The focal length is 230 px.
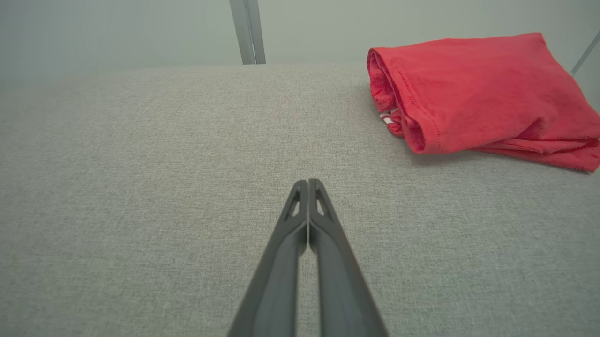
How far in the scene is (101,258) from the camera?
0.16 metres

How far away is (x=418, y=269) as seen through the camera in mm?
154

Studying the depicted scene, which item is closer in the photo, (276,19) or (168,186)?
(168,186)

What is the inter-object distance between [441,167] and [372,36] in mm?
532

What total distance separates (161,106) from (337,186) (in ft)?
0.81

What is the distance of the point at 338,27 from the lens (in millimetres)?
593

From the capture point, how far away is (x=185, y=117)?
0.880ft

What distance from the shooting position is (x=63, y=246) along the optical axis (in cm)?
16.8

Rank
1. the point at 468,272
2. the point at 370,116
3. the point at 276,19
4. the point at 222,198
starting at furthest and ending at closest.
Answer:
the point at 276,19, the point at 370,116, the point at 222,198, the point at 468,272

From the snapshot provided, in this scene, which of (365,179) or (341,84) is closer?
(365,179)

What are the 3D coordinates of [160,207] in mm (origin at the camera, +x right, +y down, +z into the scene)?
(-114, 33, 188)

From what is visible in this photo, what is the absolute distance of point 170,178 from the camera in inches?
8.19

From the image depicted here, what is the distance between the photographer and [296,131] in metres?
0.24

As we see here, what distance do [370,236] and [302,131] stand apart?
0.413 ft

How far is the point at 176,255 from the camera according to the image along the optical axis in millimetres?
163

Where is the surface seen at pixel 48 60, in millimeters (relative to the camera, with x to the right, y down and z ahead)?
(-763, -328, 654)

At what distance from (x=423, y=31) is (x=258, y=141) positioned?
0.61 m

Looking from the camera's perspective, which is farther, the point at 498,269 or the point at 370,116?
the point at 370,116

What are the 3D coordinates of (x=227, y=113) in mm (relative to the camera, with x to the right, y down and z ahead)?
(-84, -64, 271)

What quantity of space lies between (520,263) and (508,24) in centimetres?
72.4

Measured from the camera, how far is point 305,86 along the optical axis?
0.31 metres

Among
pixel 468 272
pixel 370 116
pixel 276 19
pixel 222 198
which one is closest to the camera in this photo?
pixel 468 272

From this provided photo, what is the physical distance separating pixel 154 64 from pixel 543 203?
0.85m
